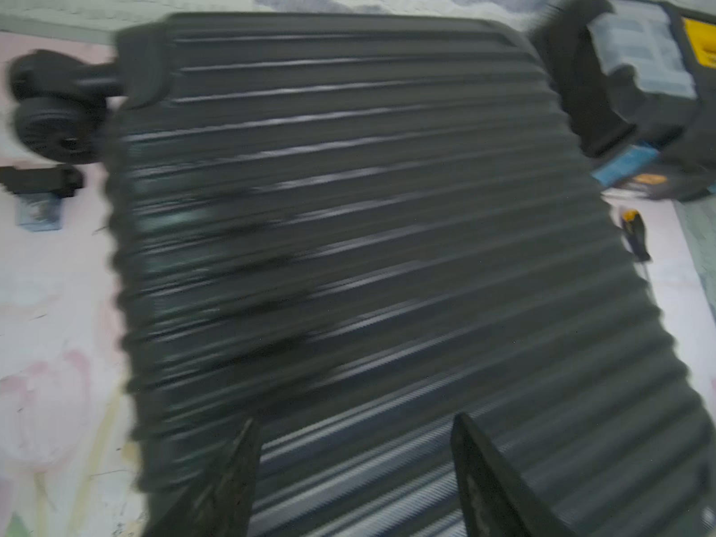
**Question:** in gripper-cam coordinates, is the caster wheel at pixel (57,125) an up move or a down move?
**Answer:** up

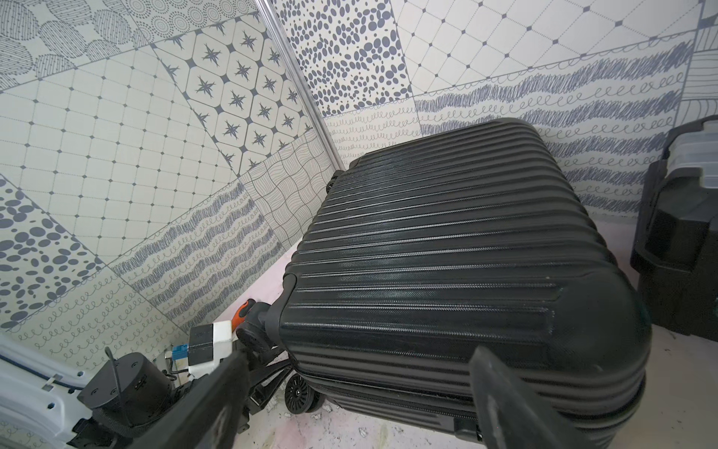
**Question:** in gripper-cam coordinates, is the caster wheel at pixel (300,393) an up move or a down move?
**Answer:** down

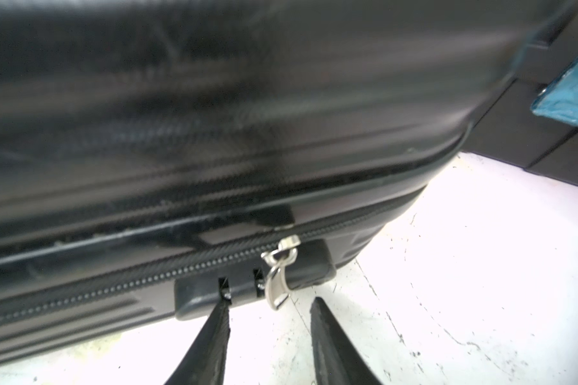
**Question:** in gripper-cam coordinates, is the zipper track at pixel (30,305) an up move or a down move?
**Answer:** up

